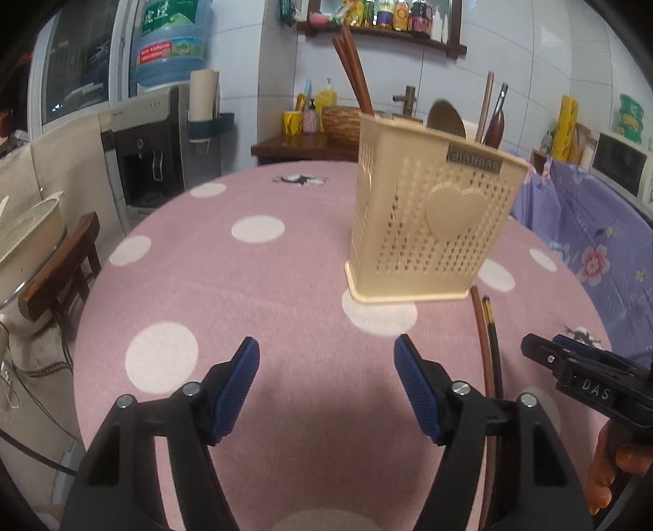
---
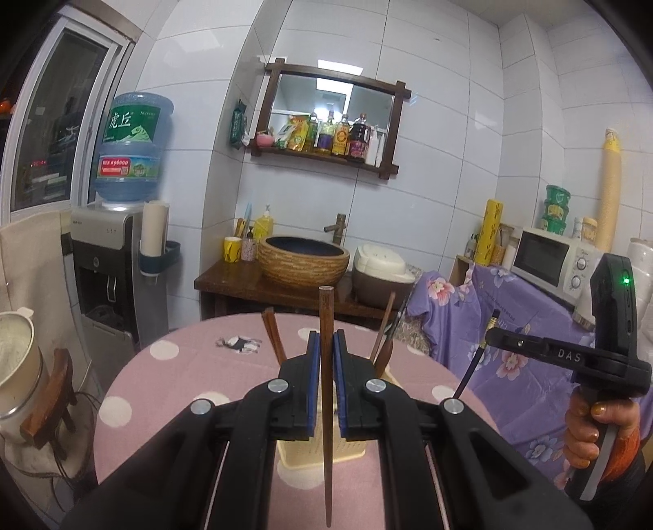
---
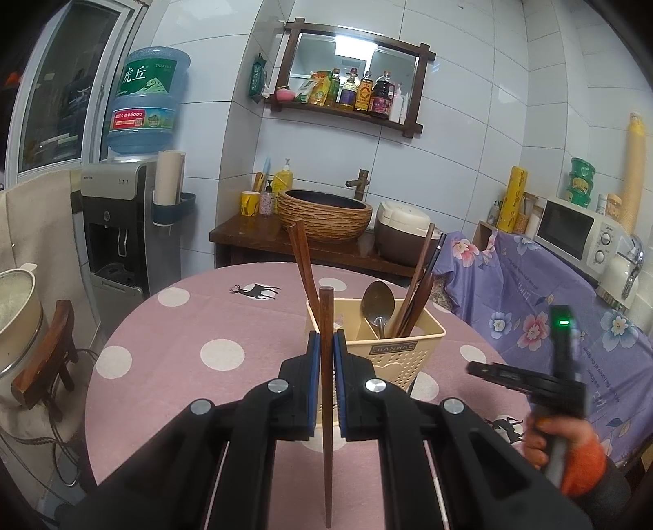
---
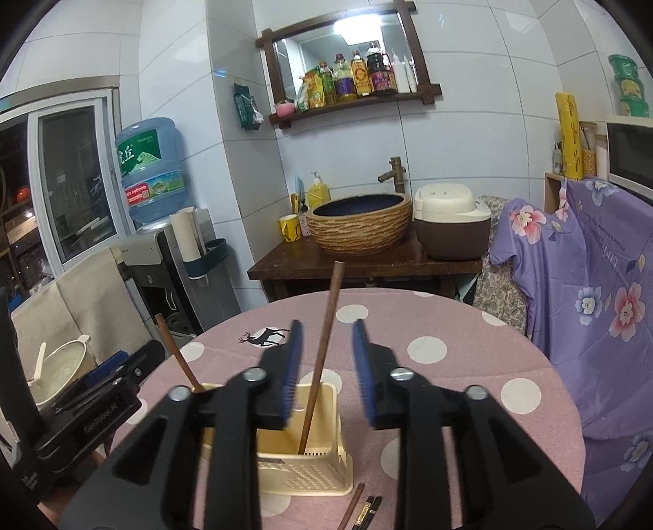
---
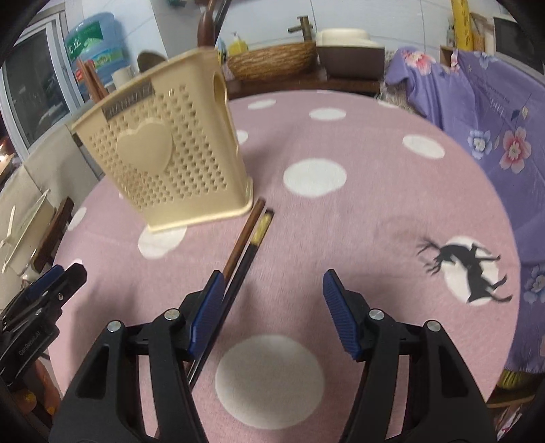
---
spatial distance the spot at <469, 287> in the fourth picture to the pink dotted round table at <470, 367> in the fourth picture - 16.5 inches
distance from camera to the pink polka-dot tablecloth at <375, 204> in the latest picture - 7.2 inches
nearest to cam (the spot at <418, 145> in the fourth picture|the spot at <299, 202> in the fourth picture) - the spot at <418, 145> in the fourth picture
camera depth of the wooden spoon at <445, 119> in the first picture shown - 6.6 inches
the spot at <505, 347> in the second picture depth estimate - 6.9 inches
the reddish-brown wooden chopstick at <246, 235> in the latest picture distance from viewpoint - 7.3 inches
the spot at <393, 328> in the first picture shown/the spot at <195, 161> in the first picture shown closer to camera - the spot at <393, 328> in the first picture shown
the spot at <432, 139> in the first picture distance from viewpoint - 5.2 inches
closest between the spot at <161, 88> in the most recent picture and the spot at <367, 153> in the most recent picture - the spot at <161, 88> in the most recent picture
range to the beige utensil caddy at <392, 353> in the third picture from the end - 9.0 inches
